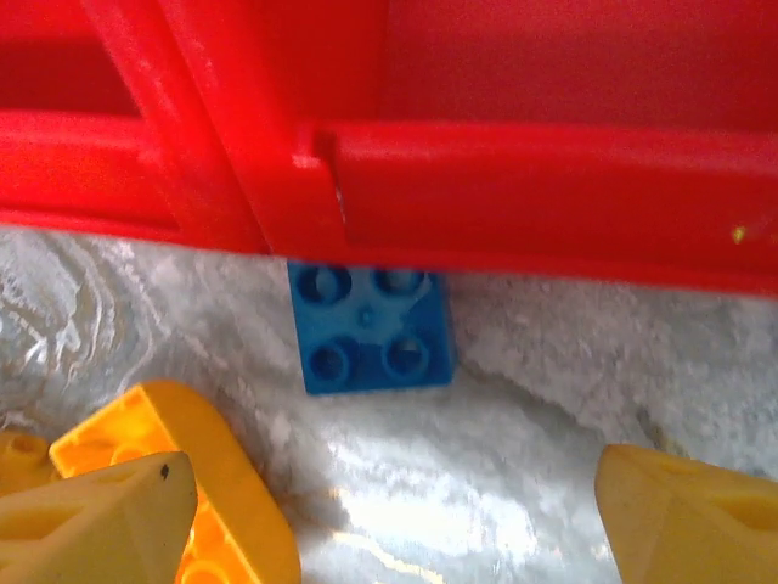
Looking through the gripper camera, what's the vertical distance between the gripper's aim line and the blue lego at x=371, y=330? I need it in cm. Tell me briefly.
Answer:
2.3 centimeters up.
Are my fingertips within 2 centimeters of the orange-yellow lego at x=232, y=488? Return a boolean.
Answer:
False
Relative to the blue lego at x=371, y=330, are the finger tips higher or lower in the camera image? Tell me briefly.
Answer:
The finger tips are lower in the camera image.
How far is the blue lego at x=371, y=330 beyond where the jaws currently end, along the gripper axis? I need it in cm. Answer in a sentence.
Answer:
That'd be 1.7 centimeters.
